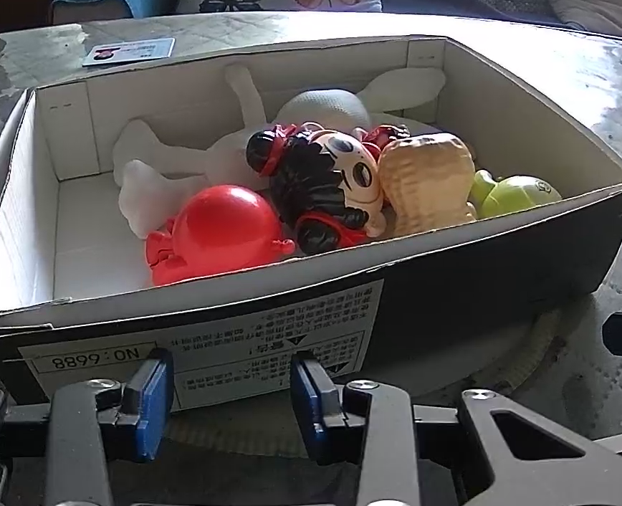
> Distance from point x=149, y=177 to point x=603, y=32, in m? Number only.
1.846
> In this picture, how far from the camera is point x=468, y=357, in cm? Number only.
23.2
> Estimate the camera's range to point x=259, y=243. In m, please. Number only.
0.219
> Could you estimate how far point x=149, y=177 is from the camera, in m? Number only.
0.266
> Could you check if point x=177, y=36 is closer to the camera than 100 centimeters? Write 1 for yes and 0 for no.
1
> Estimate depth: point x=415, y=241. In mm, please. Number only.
177
